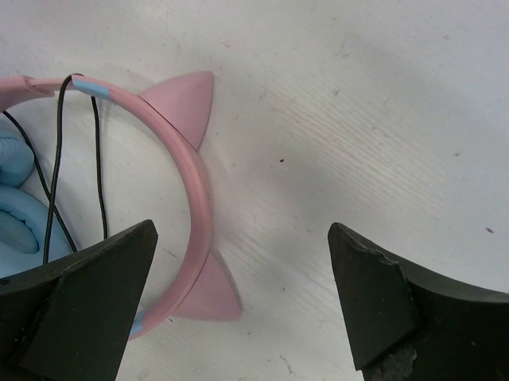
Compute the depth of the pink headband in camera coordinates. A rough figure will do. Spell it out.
two hundred nine millimetres
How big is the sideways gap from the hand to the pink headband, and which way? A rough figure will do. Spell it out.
left by forty-nine millimetres
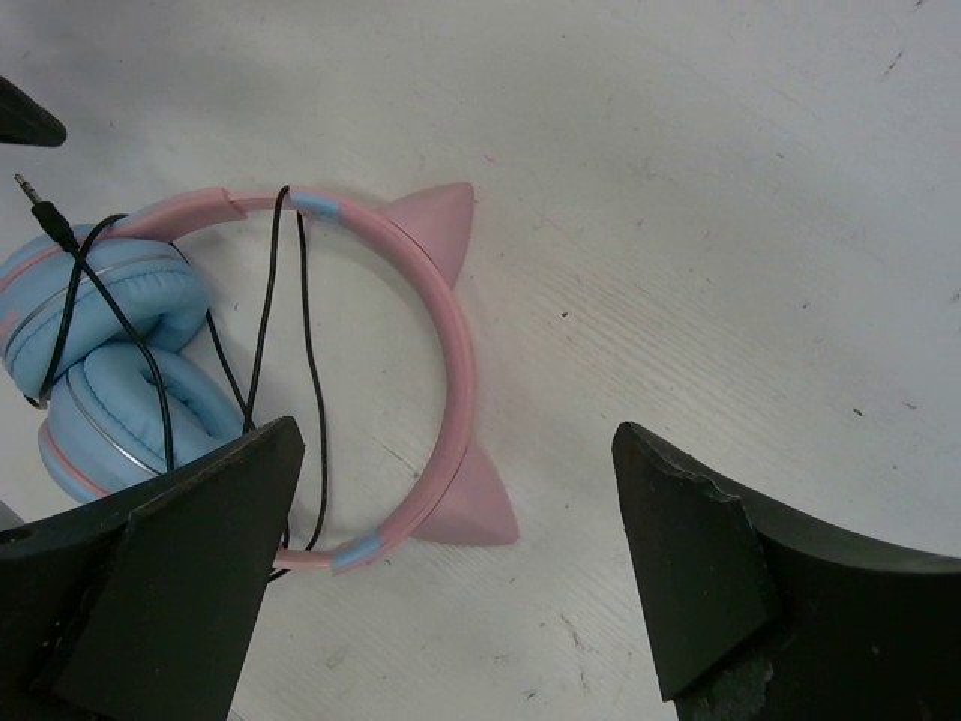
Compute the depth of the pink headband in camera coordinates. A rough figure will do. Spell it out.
two hundred seventy-nine millimetres
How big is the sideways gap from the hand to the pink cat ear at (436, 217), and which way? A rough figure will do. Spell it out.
left by seventeen millimetres
